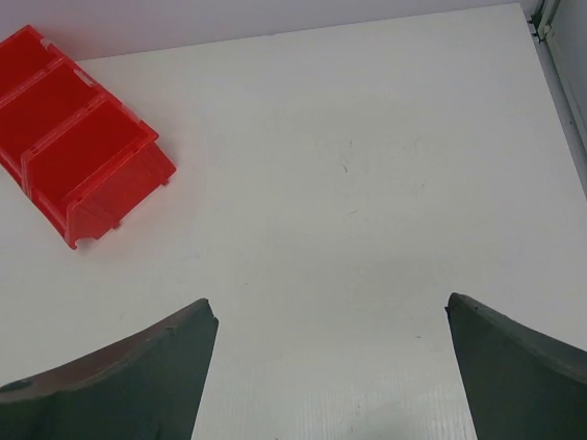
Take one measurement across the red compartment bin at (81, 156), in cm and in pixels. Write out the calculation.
Physical size ≈ 18.2 cm
Opposite edges: (10, 175), (107, 93)
Apparent size = sqrt((107 - 10)^2 + (175 - 93)^2) = 127 px
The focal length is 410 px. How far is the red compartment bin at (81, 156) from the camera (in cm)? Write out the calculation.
Depth = focal length * physical size / apparent size = 410 * 18.2 / 127 = 58.8 cm
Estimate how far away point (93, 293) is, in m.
0.514
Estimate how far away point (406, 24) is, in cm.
64.6
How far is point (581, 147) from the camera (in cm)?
53.9
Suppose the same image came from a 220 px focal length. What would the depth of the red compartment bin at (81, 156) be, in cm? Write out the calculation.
Depth = focal length * physical size / apparent size = 220 * 18.2 / 127 = 31.5 cm
